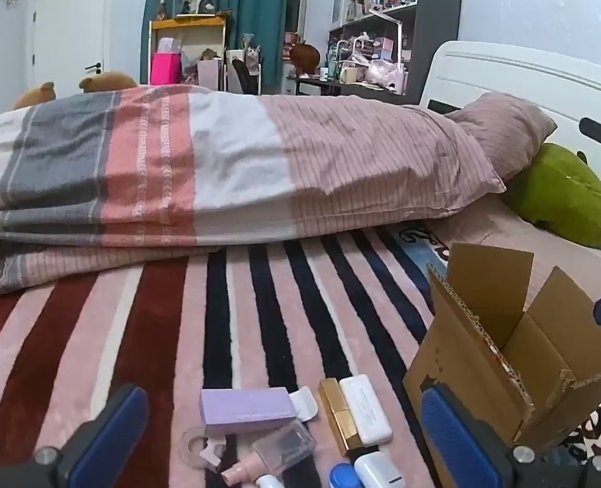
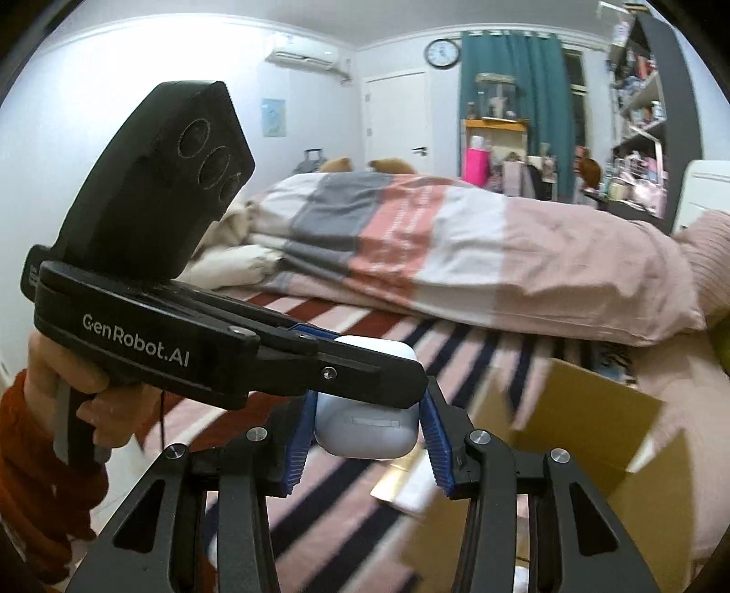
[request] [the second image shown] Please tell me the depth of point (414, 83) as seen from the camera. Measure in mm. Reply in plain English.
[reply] 2394 millimetres or so.
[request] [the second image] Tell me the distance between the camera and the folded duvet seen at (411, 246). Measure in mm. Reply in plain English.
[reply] Depth: 576 millimetres.
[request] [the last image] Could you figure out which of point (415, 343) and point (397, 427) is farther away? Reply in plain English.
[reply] Point (415, 343), it's more distant.
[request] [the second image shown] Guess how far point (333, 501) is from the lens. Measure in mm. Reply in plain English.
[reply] 253 millimetres, roughly.
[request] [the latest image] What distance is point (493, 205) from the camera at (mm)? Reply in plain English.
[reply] Roughly 574 millimetres.
